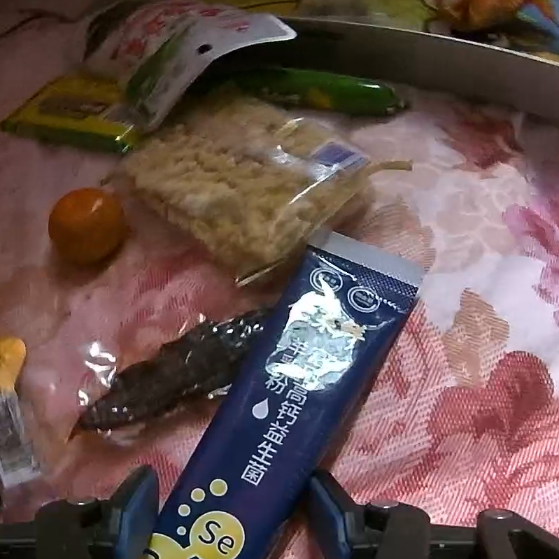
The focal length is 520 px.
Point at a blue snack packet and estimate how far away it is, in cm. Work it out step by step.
Location: (329, 333)
Edge pixels: (217, 412), (314, 468)
Size in pixels = sqrt((314 - 217)^2 + (468 - 412)^2) = 112 px
True size: about 3.0 cm
Distance from the camera = focal length * true size / size in pixels = 520 * 3.0 / 112 = 13.9 cm
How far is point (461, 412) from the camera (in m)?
0.17
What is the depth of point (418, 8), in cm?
26.6
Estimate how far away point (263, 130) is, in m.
0.21
